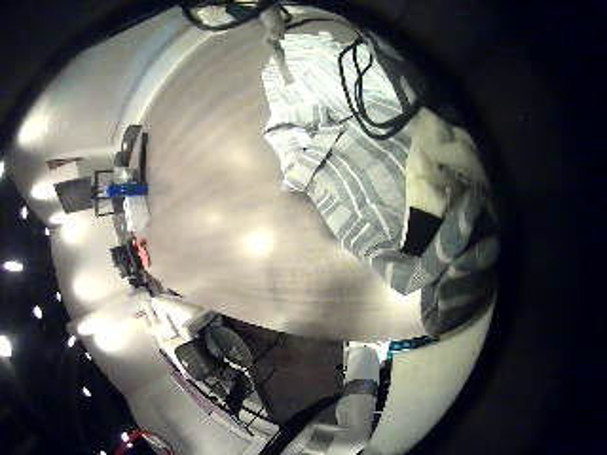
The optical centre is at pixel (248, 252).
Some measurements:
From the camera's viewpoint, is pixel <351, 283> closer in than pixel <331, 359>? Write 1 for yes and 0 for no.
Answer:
1
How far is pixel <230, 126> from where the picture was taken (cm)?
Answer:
26.2
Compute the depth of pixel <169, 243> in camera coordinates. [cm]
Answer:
56.6
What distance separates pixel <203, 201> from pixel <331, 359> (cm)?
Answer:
171.4
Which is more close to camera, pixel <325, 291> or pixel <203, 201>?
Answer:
pixel <325, 291>
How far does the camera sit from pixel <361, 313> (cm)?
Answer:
20.3
